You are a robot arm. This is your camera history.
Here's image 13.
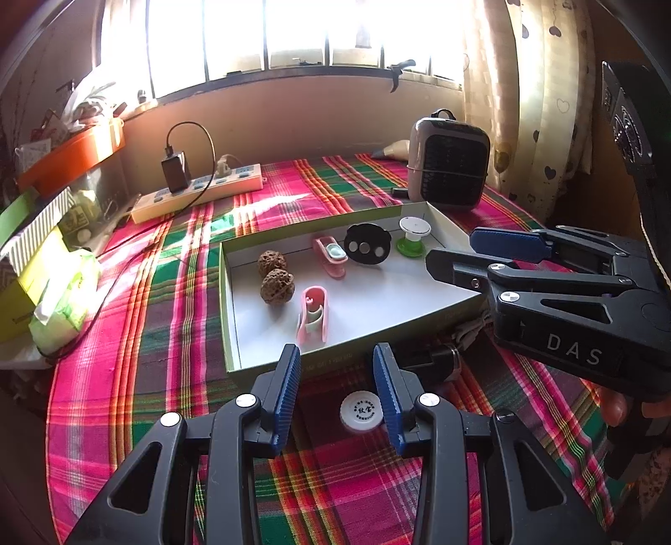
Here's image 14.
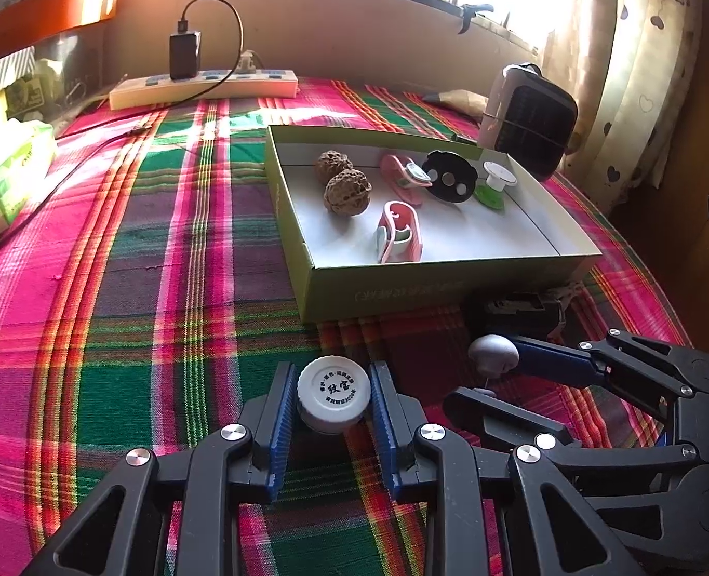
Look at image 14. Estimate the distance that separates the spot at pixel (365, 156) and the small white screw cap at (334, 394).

About 19.8 cm, straight-line.

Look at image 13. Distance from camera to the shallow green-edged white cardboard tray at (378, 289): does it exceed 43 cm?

no

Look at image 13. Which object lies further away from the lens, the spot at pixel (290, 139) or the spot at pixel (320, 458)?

The spot at pixel (290, 139) is the farther one.

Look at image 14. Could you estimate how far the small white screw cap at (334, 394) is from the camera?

10.7 cm, roughly.

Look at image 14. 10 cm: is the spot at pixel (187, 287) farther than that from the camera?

yes

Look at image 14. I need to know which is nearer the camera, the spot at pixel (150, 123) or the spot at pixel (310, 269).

The closer one is the spot at pixel (310, 269).

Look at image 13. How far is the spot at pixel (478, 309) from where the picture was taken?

Its depth is about 19.7 cm.

